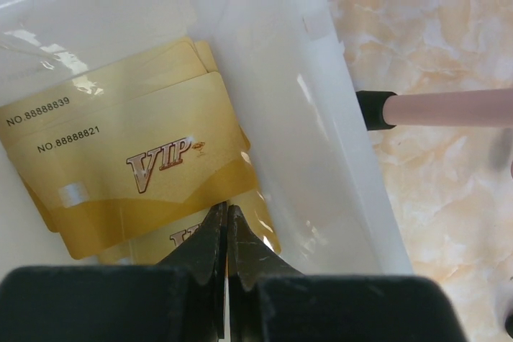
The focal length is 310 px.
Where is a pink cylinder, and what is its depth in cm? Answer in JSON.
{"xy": [486, 108], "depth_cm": 10.7}
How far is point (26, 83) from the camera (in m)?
0.133
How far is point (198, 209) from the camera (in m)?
0.132
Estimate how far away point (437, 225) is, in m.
0.185
